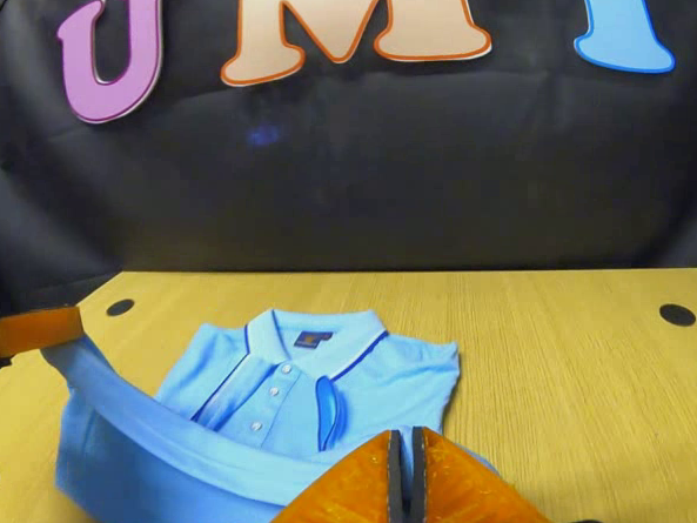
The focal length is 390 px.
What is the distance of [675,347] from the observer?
0.29 meters

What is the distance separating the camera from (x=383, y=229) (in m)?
0.52

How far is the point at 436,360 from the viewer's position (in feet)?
1.08

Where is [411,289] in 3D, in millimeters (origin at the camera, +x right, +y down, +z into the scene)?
(84, 43, 493)

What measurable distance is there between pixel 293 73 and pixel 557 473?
559 millimetres

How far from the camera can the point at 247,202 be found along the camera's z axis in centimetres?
53.5

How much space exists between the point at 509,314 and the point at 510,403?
0.15 meters

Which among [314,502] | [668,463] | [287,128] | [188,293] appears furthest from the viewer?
[188,293]

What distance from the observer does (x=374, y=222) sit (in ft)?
1.70

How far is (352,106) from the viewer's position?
0.45m

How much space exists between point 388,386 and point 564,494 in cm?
19.0

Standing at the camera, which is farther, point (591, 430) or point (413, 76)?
point (413, 76)

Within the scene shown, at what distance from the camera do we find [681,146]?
373 millimetres

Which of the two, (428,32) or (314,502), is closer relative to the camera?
(314,502)

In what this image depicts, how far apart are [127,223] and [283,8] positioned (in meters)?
0.47

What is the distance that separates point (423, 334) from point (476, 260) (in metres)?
0.18

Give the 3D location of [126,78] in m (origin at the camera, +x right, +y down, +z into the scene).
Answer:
(-0.357, -0.317, 0.439)

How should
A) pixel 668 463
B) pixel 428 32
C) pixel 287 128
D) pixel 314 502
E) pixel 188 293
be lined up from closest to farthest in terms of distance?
pixel 314 502 → pixel 668 463 → pixel 428 32 → pixel 287 128 → pixel 188 293

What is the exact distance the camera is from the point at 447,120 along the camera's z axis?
0.43 meters

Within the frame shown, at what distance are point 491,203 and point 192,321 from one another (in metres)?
0.45

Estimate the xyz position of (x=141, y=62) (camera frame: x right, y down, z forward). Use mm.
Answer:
(-326, -334, 426)

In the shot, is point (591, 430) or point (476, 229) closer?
point (591, 430)

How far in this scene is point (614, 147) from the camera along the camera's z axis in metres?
0.40
